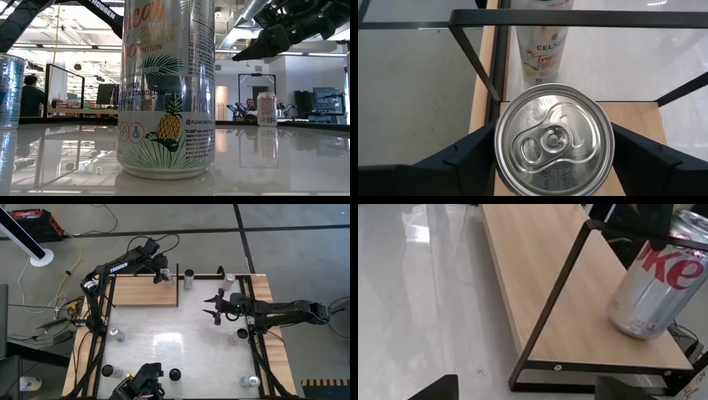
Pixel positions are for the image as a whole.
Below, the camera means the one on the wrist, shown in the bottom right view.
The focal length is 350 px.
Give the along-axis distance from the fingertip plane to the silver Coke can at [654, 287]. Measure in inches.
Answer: I'd say 9.0 in.
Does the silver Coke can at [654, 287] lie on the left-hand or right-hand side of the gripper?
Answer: Right.
